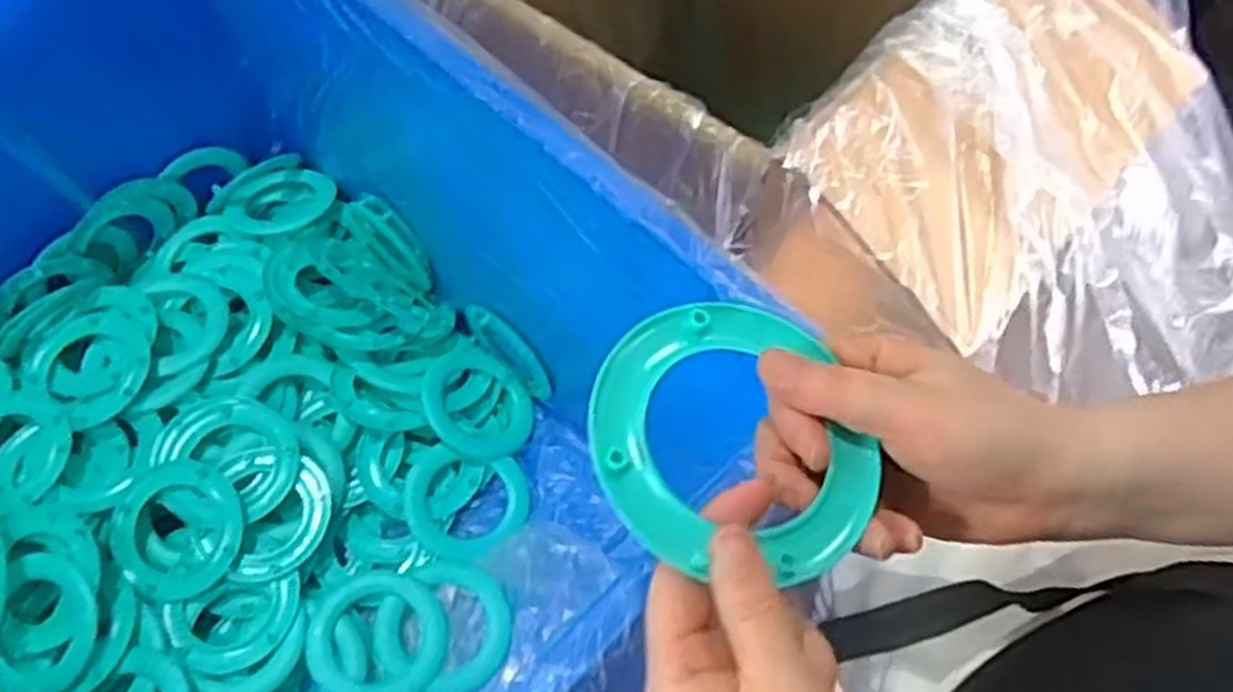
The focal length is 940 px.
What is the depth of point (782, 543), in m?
0.332
